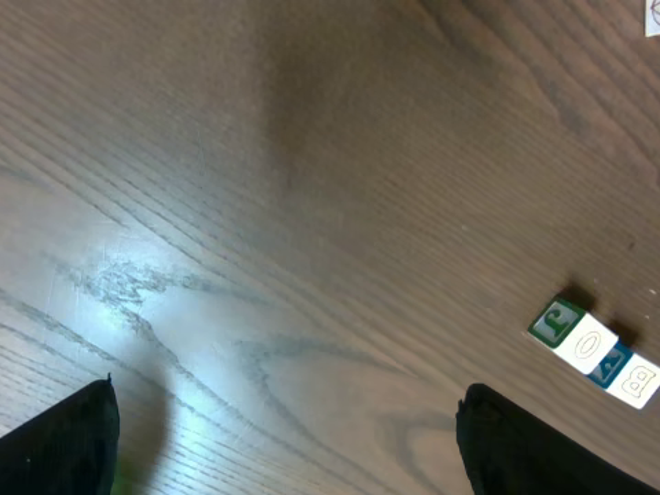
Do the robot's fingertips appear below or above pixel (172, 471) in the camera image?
above
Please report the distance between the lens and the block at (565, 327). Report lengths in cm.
27.1
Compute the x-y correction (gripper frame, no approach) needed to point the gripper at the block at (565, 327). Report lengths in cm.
17.0 right and 9.1 down
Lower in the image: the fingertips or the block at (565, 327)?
the fingertips
